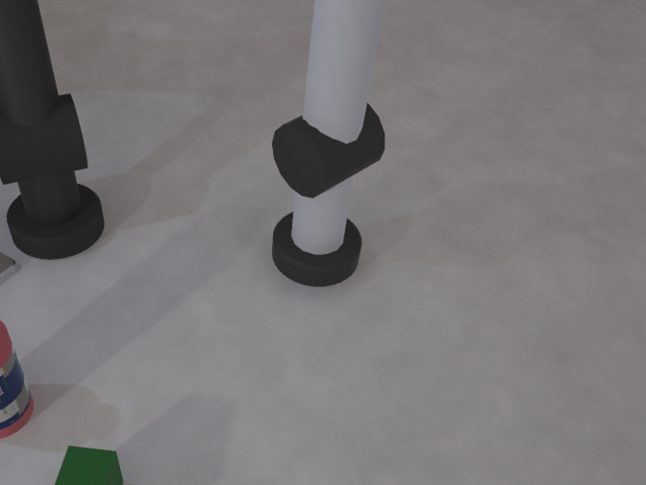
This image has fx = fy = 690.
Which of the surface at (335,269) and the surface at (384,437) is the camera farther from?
the surface at (335,269)
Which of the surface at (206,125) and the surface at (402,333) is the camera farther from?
the surface at (206,125)
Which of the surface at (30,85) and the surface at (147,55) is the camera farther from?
the surface at (147,55)
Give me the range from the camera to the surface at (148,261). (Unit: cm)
approx. 81.6 centimeters
